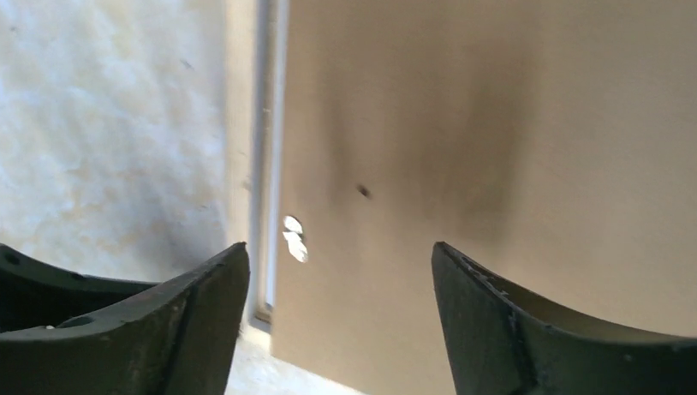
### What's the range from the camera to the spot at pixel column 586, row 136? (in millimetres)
133

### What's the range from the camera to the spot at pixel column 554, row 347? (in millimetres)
62

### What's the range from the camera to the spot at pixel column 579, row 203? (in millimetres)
139

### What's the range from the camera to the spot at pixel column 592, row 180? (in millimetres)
135

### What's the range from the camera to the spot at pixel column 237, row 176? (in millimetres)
213

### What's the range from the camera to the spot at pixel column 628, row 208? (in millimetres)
134

